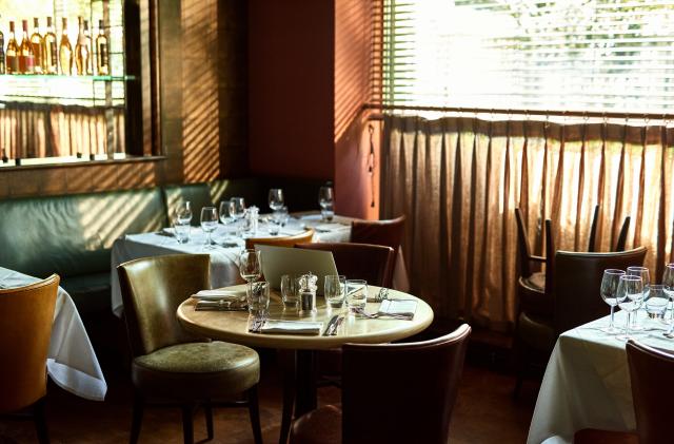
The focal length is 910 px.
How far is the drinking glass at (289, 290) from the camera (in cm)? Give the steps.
Opposite edges: (289, 274), (290, 310)
True span ≈ 13.0 cm
Span in pixels = sqrt((290 - 289)^2 + (310 - 274)^2) = 36 px
Distance from the camera = focal length * true span / span in pixels = 910 * 13.0 / 36 = 328.6 cm
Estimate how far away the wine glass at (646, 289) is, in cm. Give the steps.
Opposite edges: (630, 266), (636, 325)
True span ≈ 20.6 cm
Span in pixels = sqrt((636 - 630)^2 + (325 - 266)^2) = 59 px
Distance from the camera = focal length * true span / span in pixels = 910 * 20.6 / 59 = 317.7 cm
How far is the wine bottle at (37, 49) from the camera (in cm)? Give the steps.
Opposite edges: (37, 17), (37, 73)
True span ≈ 34.5 cm
Span in pixels = 73 - 17 = 56 px
Distance from the camera = focal length * true span / span in pixels = 910 * 34.5 / 56 = 560.6 cm
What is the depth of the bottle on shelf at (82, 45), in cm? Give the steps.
Opposite edges: (78, 16), (83, 75)
True span ≈ 37.7 cm
Span in pixels = sqrt((83 - 78)^2 + (75 - 16)^2) = 59 px
Distance from the camera = focal length * true span / span in pixels = 910 * 37.7 / 59 = 581.5 cm
